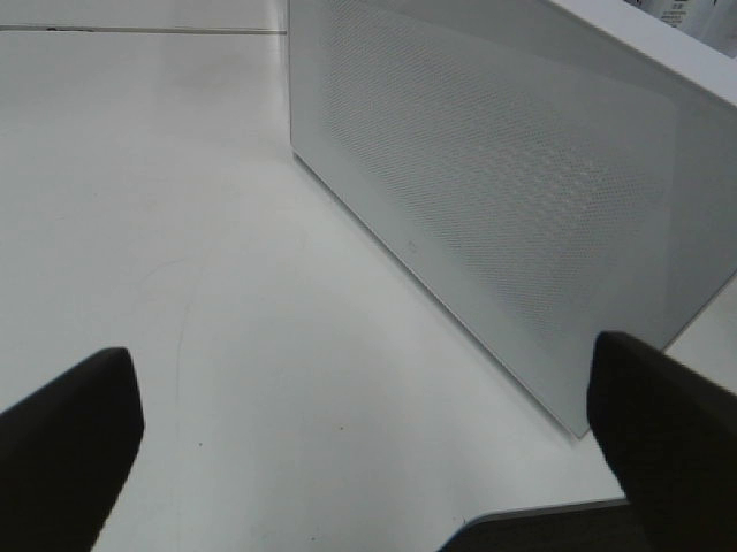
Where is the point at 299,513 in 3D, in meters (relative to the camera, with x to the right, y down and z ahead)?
(-0.040, 0.157, 0.341)

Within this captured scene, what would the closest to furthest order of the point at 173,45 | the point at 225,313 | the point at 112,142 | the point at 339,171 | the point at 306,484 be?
the point at 306,484 < the point at 225,313 < the point at 339,171 < the point at 112,142 < the point at 173,45

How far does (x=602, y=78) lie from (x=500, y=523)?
10.35 inches

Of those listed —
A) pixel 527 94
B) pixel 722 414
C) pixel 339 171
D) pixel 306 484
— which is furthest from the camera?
pixel 339 171

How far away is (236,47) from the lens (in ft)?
2.18

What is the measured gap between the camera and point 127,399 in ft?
0.38

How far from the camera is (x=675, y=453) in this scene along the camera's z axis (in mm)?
94

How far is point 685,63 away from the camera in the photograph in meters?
0.22

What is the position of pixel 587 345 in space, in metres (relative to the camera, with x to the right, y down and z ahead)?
(0.126, 0.054, 0.324)

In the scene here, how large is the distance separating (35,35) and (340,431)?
577 mm

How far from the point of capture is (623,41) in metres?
0.23

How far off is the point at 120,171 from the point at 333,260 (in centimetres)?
21.5

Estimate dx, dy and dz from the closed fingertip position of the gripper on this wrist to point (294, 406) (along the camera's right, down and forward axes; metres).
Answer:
(-0.049, 0.074, 0.264)

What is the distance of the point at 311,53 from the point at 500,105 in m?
0.19

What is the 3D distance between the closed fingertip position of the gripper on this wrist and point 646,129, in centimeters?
18.5

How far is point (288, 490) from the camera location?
349 millimetres

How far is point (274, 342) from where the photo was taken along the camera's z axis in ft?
1.36

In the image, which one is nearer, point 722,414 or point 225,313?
point 722,414

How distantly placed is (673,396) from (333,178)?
419mm

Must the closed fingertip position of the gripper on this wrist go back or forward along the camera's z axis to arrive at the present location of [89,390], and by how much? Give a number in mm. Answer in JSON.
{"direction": "back", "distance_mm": 20}

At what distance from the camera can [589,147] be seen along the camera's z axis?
0.27 metres

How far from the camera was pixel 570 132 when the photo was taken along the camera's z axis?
271 millimetres

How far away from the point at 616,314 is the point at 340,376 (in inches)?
7.47

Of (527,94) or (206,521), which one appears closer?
(527,94)

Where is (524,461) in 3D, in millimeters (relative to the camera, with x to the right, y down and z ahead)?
(103, 138, 373)

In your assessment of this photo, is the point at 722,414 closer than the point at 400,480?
Yes

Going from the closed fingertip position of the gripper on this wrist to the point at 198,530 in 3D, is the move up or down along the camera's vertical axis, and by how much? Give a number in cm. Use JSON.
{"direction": "down", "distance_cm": 13.0}
